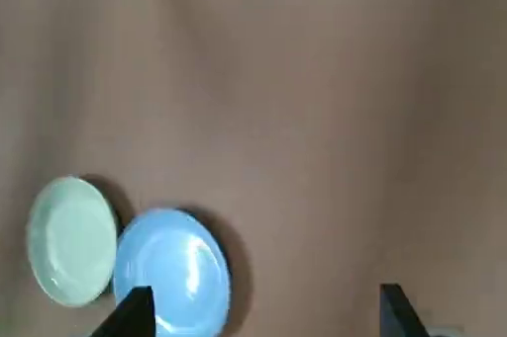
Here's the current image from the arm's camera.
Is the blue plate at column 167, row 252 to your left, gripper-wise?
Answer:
Yes.
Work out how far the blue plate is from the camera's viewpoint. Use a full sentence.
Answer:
Seen from the camera, the blue plate lies at a depth of 54.0 cm.
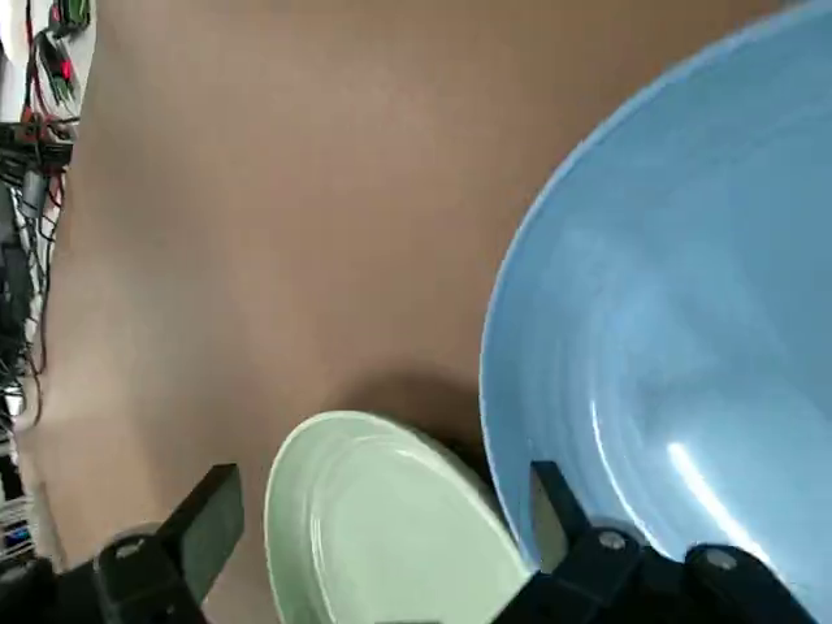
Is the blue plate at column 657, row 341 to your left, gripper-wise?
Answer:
No.
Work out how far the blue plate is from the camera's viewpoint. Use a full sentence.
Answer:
Seen from the camera, the blue plate lies at a depth of 16.2 cm.
